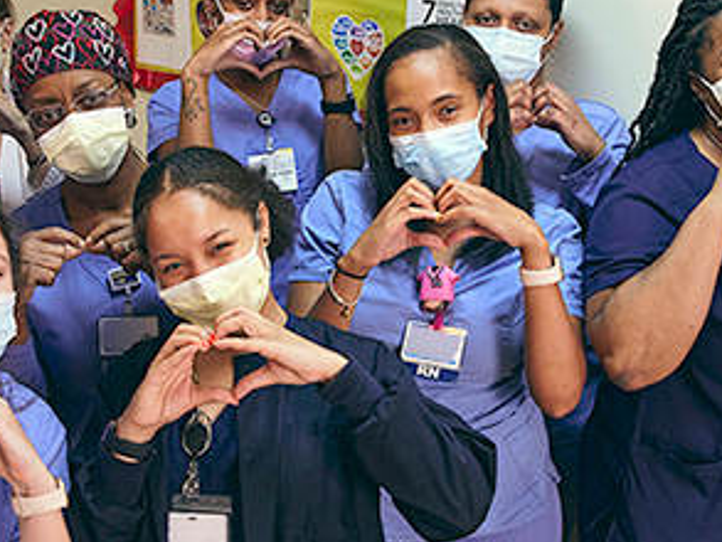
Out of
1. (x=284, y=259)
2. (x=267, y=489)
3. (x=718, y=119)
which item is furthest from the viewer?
(x=284, y=259)

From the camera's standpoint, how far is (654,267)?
80.3 inches

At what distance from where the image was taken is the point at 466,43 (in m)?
2.32

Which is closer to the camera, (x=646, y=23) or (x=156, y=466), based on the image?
(x=156, y=466)

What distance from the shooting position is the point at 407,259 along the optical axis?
2226 millimetres

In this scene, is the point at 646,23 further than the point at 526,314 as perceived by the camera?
Yes

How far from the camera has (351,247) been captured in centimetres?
228

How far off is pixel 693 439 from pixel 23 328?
1.28 m

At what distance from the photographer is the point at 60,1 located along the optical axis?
442cm

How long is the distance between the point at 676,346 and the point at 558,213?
1.42 feet

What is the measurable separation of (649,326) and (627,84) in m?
1.05

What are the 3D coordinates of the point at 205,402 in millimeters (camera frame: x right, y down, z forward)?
(-250, 212, 1859)

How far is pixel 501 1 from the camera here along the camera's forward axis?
8.70ft

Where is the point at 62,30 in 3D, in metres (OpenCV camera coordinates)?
(-0.67, -0.54, 2.60)

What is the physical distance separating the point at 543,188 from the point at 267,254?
85 centimetres

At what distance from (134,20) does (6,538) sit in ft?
8.69

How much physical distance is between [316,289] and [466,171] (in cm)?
38

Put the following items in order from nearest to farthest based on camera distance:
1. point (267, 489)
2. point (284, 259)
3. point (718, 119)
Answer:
point (267, 489), point (718, 119), point (284, 259)

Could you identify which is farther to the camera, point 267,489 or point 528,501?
point 528,501

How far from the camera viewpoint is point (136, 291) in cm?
237

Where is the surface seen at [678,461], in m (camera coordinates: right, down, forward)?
(0.60, 0.36, 2.18)

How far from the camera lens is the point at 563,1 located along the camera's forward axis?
2813 mm

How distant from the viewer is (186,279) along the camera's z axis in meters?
1.90
